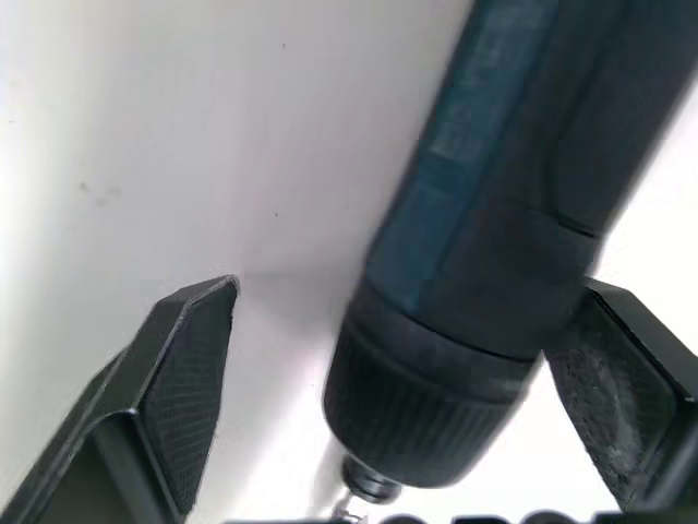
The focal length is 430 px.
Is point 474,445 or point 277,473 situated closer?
point 474,445

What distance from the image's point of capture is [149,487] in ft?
0.204

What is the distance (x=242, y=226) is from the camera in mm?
102

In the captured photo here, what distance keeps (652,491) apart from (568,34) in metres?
0.070

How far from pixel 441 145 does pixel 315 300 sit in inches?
1.96

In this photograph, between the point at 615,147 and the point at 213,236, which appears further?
the point at 213,236

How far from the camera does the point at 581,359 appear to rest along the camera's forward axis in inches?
3.14

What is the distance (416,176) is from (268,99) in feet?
0.128

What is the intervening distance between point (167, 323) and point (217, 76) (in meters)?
0.055

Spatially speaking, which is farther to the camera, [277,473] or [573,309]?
[277,473]

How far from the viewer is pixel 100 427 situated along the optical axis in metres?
0.057

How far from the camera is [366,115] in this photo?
0.094 metres

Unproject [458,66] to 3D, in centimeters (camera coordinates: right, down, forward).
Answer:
(2.0, -3.5, 7.6)

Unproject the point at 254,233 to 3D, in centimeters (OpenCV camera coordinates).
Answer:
(-2.3, -0.6, 10.2)

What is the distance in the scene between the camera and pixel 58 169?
10.2 centimetres

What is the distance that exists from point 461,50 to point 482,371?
0.192ft

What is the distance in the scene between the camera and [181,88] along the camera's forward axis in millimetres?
94

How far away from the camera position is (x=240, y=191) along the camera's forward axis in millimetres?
100

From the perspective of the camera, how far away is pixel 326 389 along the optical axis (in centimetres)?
9.6

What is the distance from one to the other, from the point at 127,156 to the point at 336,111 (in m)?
0.050

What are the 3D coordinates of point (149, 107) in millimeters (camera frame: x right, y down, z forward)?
(-45, -34, 96)
